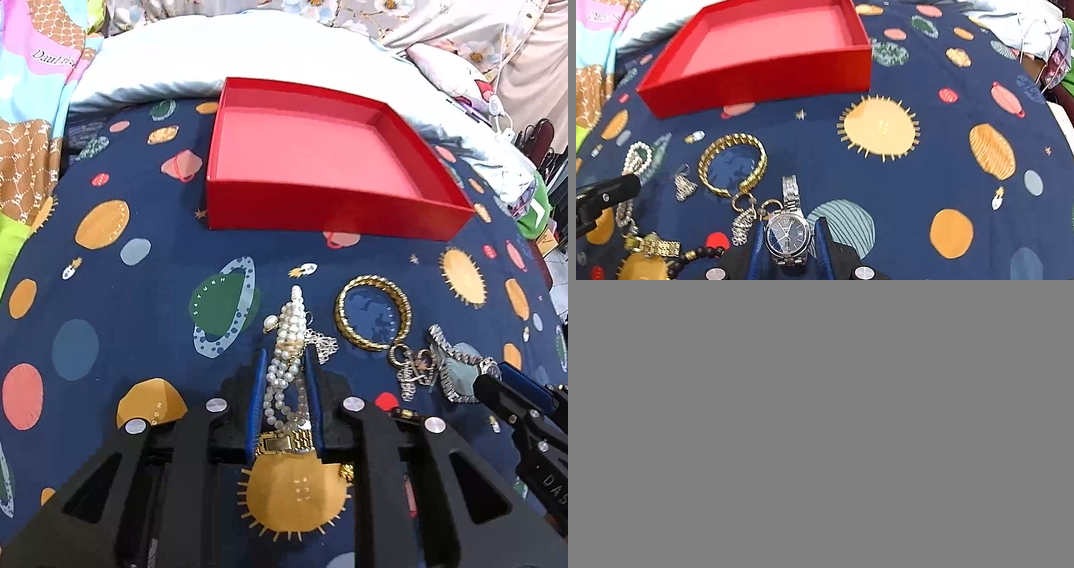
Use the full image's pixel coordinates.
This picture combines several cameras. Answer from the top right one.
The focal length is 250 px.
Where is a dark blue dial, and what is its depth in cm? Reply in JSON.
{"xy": [787, 235], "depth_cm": 11.8}
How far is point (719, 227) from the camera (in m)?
0.178
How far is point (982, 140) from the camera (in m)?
0.169
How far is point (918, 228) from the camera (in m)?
0.147
